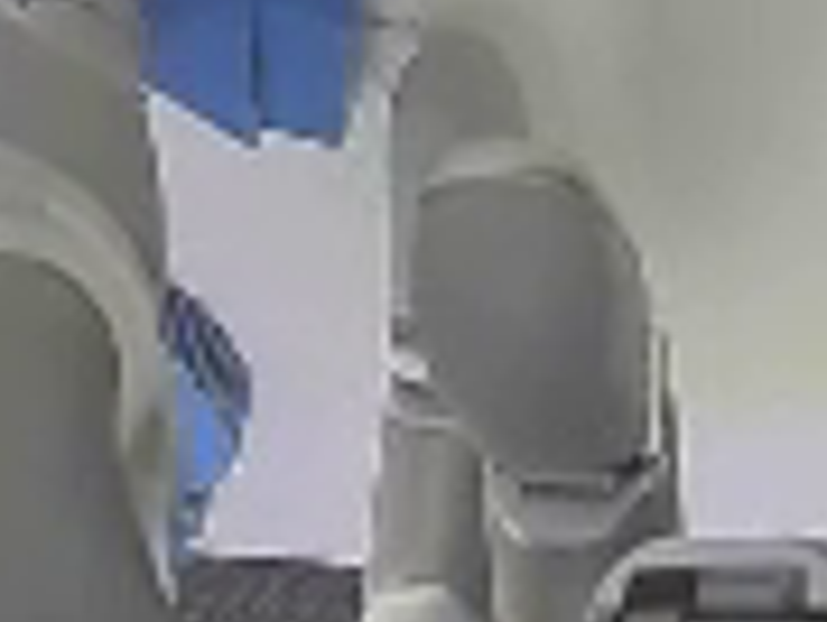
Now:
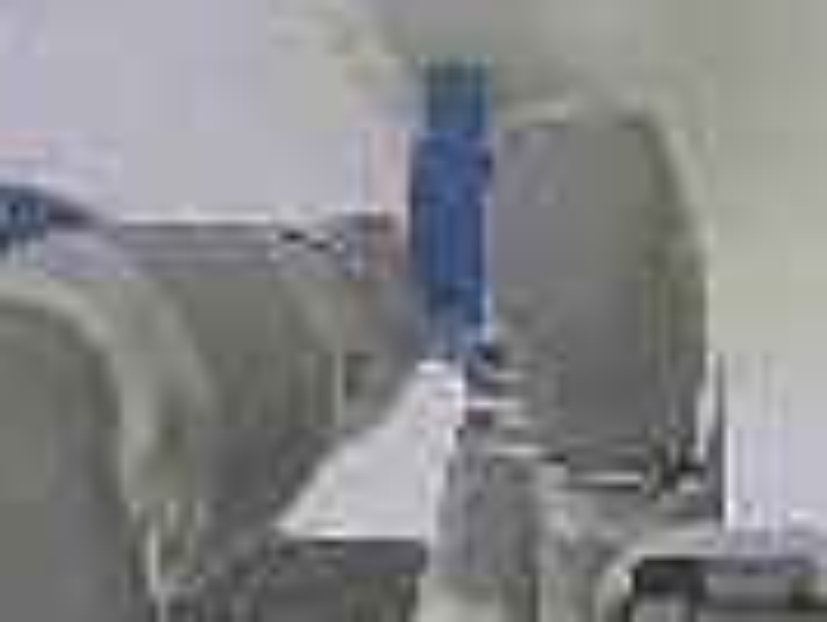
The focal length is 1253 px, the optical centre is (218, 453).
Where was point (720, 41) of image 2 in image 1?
[783, 87]
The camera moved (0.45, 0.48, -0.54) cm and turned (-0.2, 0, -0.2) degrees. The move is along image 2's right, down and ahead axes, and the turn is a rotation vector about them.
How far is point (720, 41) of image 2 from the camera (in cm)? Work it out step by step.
In image 1: (783, 87)
Lens distortion: too large to triangulate
Estimated depth ≈ 12.1 cm
